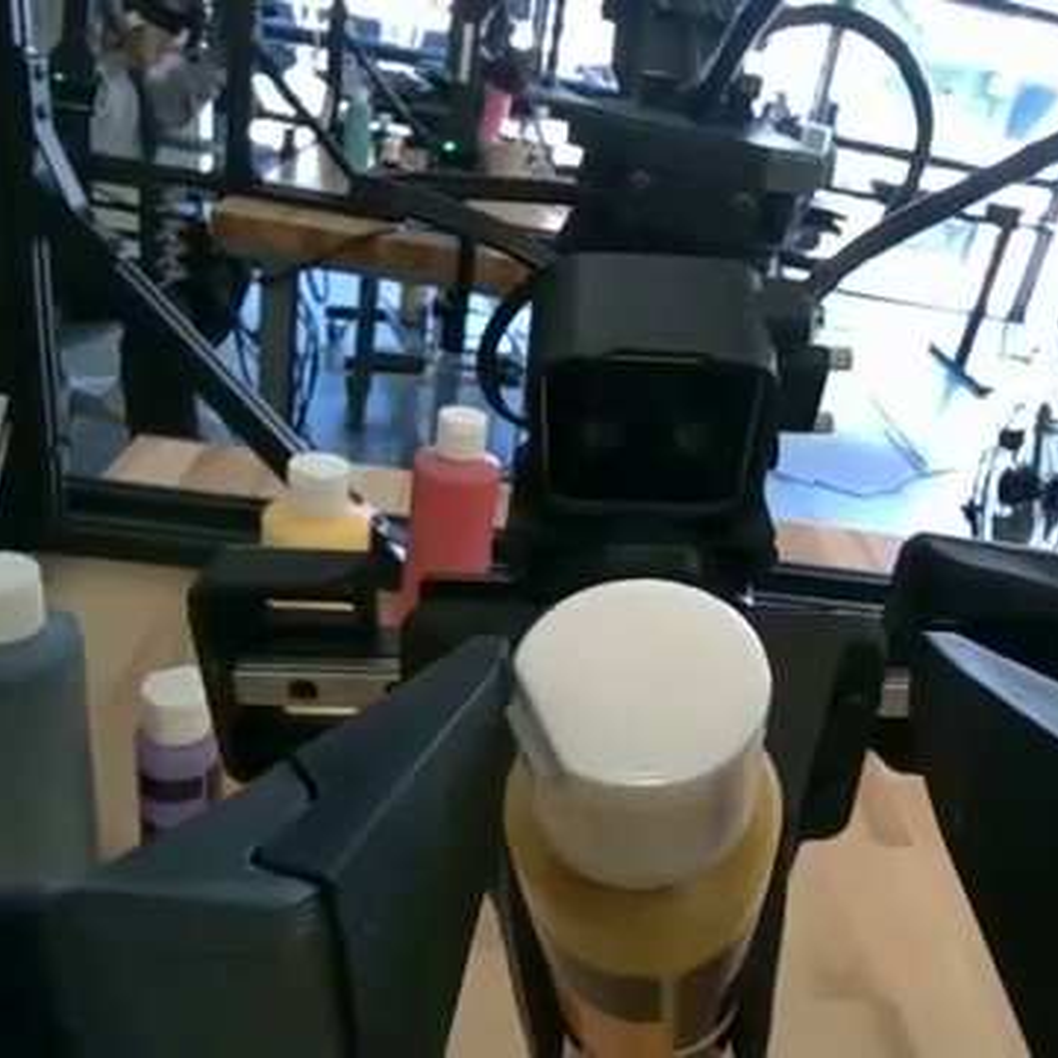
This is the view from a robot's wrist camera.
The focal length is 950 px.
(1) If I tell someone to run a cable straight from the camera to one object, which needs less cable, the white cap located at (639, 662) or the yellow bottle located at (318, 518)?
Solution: the white cap
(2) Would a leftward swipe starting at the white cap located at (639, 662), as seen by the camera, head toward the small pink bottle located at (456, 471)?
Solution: yes
